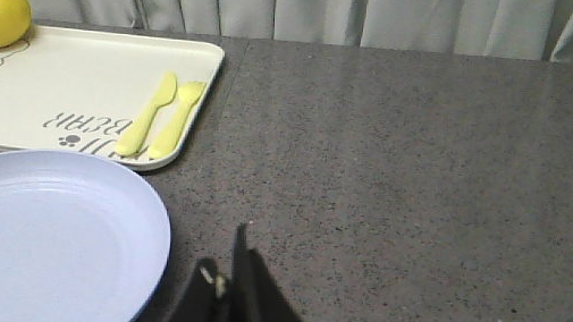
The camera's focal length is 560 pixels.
How far in front of the end effector tip, along its axis, is the plate at (9, 263)?
Roughly 245 mm ahead of the tips.
What's the horizontal offset of the plate at (9, 263) from the tool tip in this view?
I'd say 153 mm to the left.
